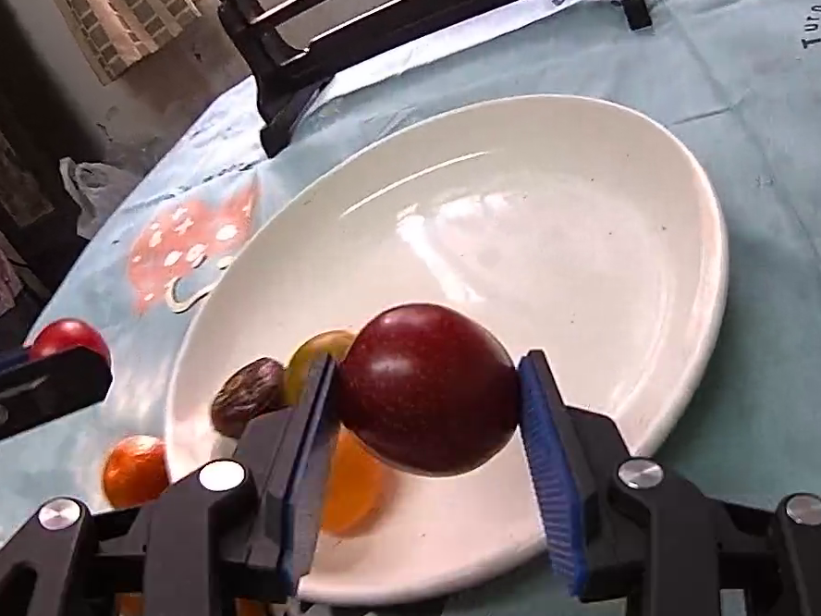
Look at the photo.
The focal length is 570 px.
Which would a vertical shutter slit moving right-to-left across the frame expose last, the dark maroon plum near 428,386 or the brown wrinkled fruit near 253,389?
The brown wrinkled fruit
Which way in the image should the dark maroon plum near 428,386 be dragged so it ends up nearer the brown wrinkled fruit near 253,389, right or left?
Left
